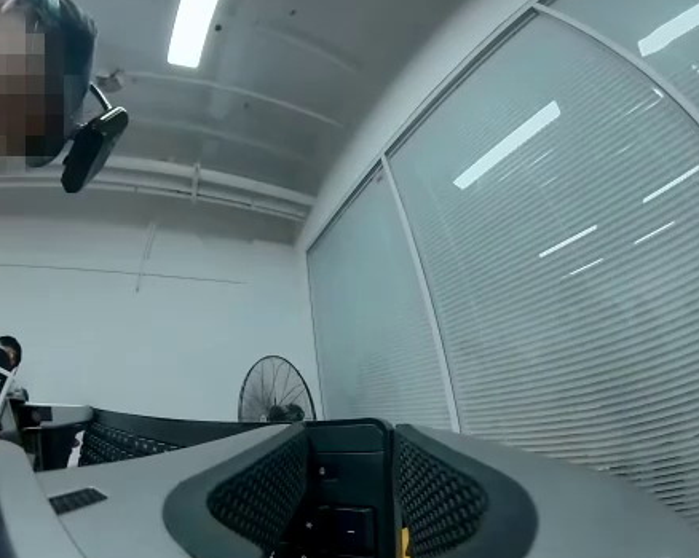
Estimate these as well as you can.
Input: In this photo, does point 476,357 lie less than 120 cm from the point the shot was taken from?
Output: Yes.
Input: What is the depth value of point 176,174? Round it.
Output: ~138 cm.
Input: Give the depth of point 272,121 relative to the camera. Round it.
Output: ~161 cm.
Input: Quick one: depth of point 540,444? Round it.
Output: ~45 cm.
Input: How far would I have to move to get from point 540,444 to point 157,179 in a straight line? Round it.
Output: ~235 cm.
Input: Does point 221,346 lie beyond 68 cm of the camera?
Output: Yes.
